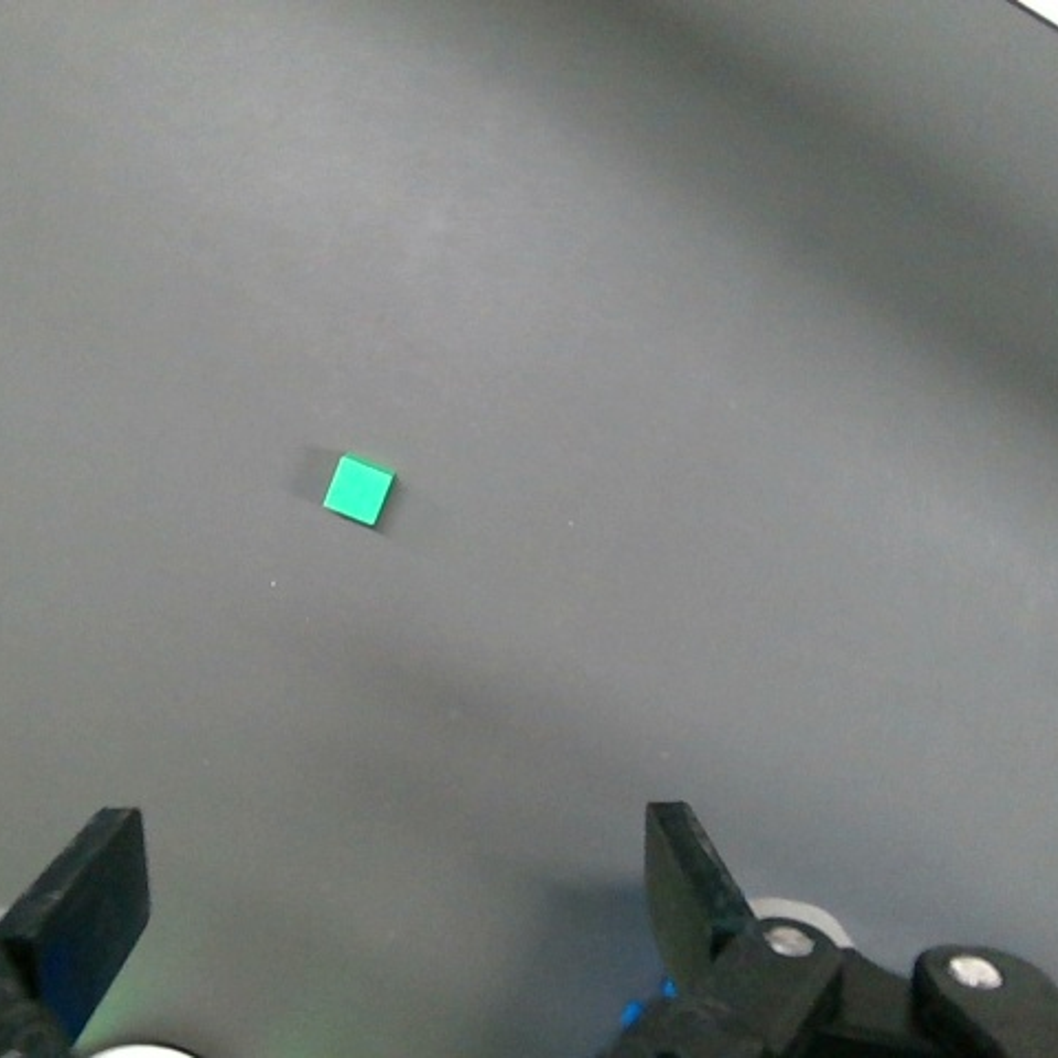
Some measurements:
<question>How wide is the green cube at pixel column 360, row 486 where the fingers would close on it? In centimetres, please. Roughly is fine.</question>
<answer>I'd put it at 4 cm.</answer>
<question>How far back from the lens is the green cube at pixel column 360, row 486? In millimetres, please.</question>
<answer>Maybe 578 mm.</answer>
